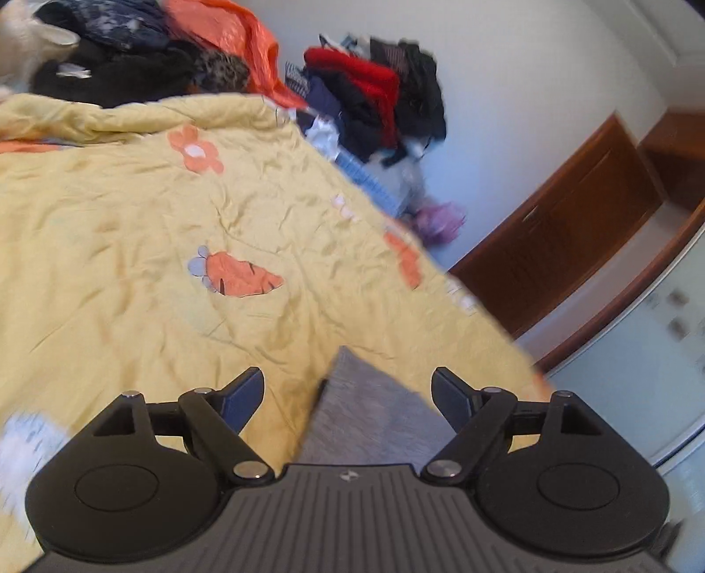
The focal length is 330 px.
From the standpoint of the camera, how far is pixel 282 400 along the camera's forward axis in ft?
0.772

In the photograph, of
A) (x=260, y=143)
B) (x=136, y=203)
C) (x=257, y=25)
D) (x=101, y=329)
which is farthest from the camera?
(x=257, y=25)

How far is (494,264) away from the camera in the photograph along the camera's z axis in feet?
7.865

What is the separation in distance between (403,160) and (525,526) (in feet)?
6.509

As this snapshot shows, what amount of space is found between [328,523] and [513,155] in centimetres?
254.8

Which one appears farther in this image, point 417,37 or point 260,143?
point 417,37

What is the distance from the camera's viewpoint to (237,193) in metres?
0.371

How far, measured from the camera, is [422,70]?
1.519 m

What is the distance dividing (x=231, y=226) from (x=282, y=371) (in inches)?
6.51

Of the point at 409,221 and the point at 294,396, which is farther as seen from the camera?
the point at 409,221

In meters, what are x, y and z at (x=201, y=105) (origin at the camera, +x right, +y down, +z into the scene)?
(-0.220, -0.284, 0.403)

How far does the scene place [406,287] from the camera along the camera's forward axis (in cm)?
53.5

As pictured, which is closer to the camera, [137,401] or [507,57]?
[137,401]

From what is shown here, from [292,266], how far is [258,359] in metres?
0.141

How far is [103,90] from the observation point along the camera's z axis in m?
0.288

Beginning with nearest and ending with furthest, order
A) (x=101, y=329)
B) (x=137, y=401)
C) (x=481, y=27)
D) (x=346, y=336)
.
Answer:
(x=137, y=401) → (x=101, y=329) → (x=346, y=336) → (x=481, y=27)

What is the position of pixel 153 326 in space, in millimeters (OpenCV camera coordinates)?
(-131, 23, 195)

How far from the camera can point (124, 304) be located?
0.616 feet

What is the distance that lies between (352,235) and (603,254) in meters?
2.701

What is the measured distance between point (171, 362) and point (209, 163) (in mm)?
282

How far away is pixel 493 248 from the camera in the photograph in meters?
2.343

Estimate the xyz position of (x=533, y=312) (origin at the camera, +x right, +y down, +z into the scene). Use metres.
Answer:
(1.597, 0.161, 2.518)

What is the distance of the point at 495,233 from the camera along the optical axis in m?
2.294
